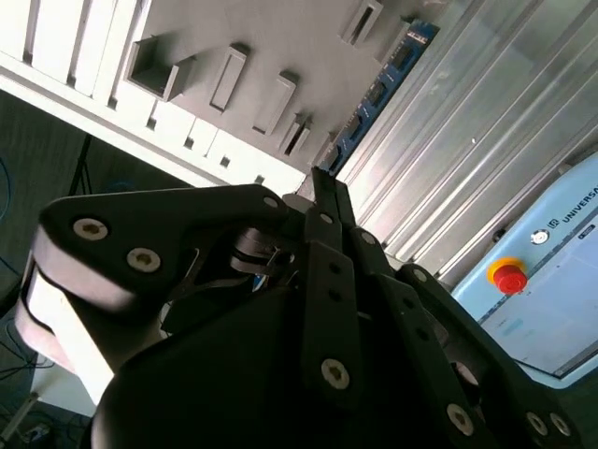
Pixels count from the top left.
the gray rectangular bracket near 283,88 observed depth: 0.320 m
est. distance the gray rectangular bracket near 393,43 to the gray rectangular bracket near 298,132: 0.107 m
